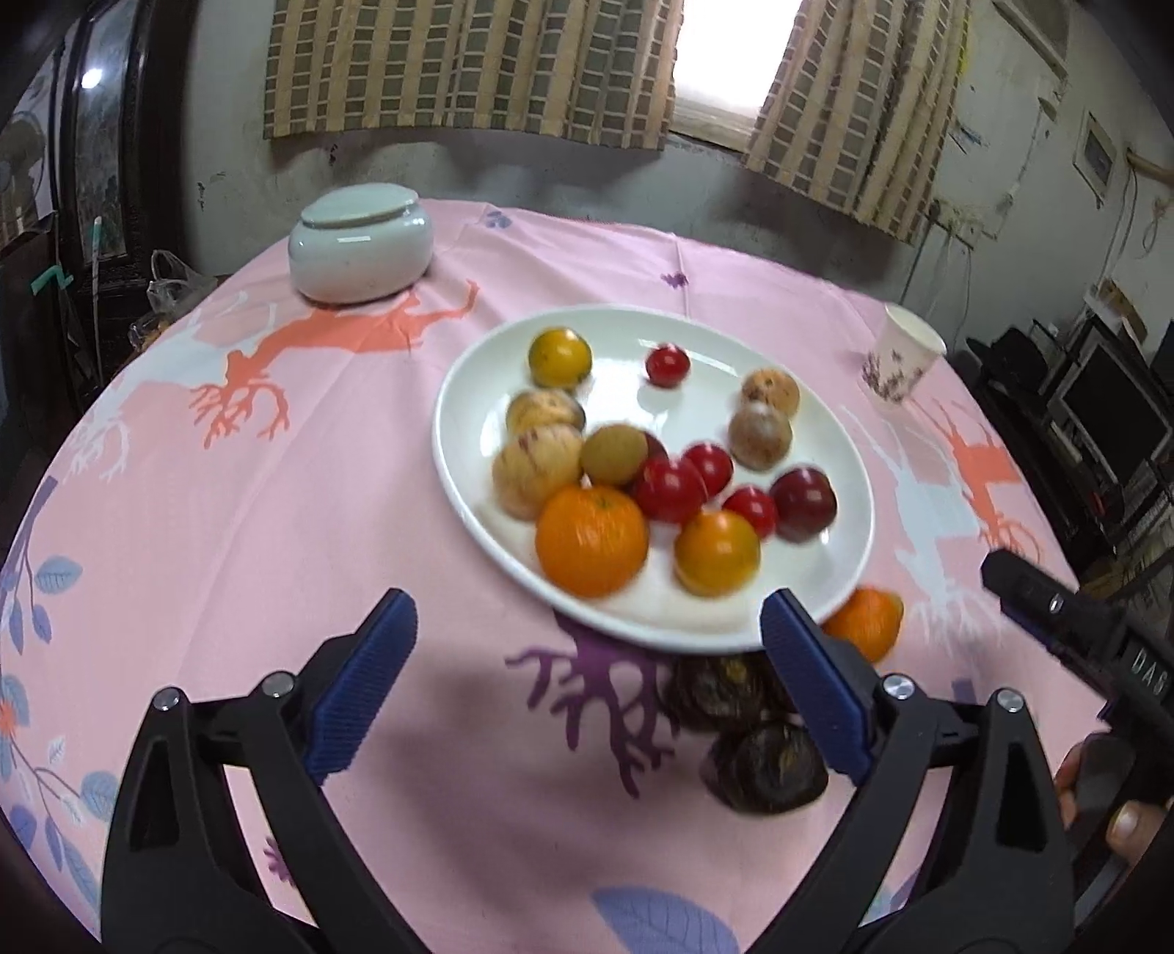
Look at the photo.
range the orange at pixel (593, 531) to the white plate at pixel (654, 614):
5.0 cm
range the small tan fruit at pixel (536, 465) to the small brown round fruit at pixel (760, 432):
14.3 cm
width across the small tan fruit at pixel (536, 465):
2.9 cm
